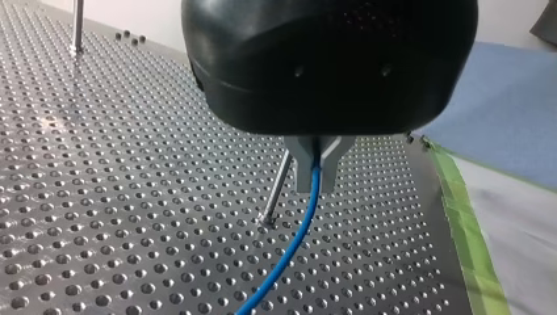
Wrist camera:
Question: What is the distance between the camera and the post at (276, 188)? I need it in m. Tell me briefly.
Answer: About 0.35 meters from the camera.

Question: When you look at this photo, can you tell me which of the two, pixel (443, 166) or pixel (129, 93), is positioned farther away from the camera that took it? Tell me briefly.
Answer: Pixel (443, 166) is further away.

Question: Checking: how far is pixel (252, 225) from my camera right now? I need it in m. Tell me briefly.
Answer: Around 0.36 meters.

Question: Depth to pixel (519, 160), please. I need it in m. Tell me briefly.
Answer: Estimated at 0.84 meters.

